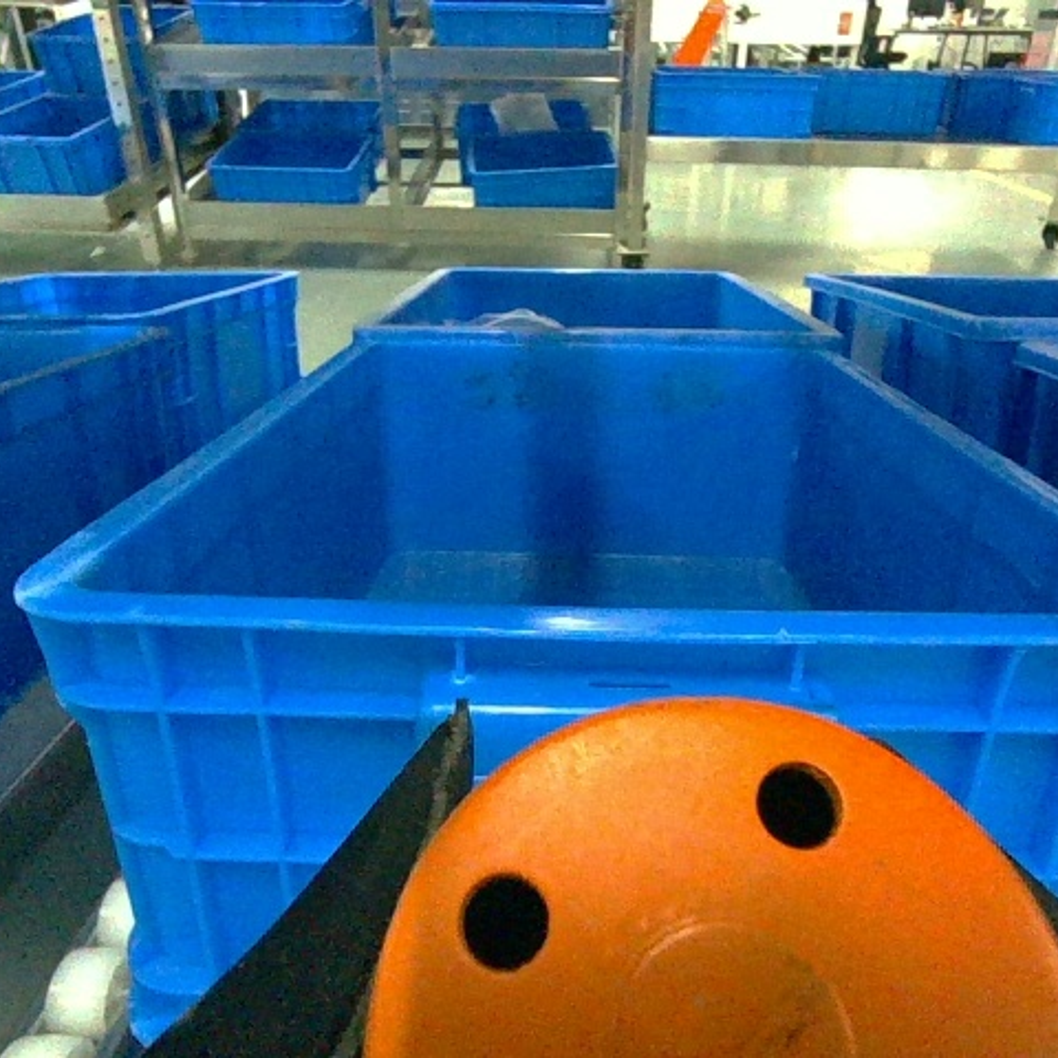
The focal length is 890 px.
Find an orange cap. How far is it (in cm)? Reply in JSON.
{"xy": [713, 904], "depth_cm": 6.2}
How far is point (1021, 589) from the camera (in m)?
0.31
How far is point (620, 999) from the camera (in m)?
0.06
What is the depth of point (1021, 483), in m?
0.32
